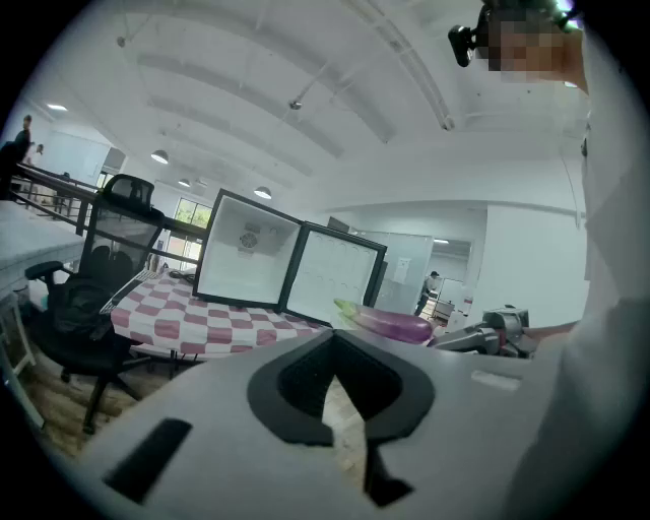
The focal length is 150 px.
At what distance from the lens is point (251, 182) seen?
4408 millimetres

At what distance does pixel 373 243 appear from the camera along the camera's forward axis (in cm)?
72.6

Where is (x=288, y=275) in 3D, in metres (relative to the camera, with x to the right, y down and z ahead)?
(-0.190, 0.079, 0.731)

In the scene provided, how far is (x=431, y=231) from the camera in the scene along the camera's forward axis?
3112 mm

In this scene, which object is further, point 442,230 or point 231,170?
point 231,170

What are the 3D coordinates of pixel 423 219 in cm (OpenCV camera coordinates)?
(191.9, -80.3, 276.0)

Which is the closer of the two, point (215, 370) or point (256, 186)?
point (215, 370)

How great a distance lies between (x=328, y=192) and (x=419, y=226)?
90.29 inches

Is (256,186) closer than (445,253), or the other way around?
(445,253)

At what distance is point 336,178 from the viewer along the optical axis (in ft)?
11.264

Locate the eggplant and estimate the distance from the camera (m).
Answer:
[391, 323], 0.196 m

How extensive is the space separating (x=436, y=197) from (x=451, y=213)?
0.766 m

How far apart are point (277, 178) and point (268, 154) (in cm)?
88.2

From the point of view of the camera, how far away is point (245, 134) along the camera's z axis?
2.856 metres

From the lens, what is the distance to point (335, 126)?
2566 millimetres

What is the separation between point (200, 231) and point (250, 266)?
429mm

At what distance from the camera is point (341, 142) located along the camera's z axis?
3.011 meters

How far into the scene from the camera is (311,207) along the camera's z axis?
13.040ft
